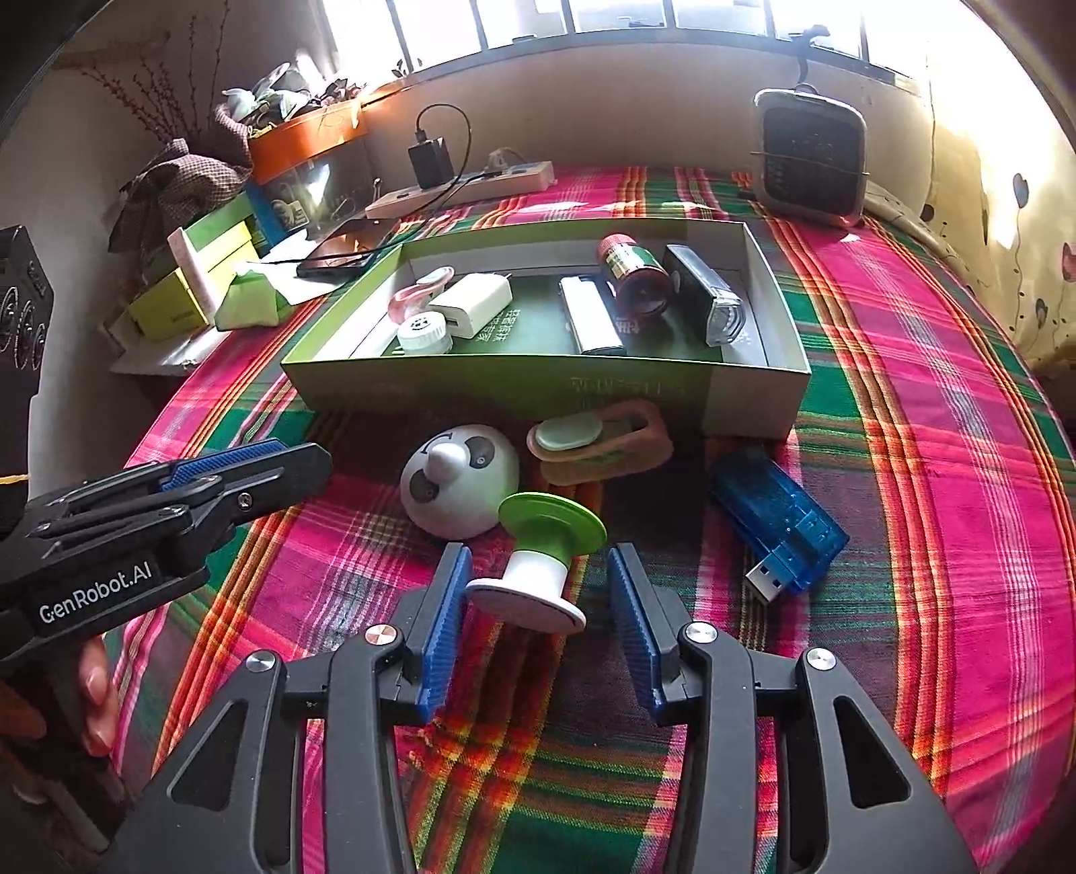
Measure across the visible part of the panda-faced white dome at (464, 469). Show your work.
True size ≈ 4.4 cm
Edges: (429, 533), (490, 426)
Size in pixels = √((490 − 429)² + (533 − 426)²) = 123 px
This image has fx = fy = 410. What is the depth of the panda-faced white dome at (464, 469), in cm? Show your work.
Distance from the camera = focal length × true size / size in pixels = 410 × 4.4 / 123 = 14.7 cm
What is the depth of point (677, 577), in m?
0.12
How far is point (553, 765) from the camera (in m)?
0.09
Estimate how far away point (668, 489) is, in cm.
14.2
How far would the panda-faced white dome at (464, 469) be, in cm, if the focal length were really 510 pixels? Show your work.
Distance from the camera = focal length × true size / size in pixels = 510 × 4.4 / 123 = 18.2 cm
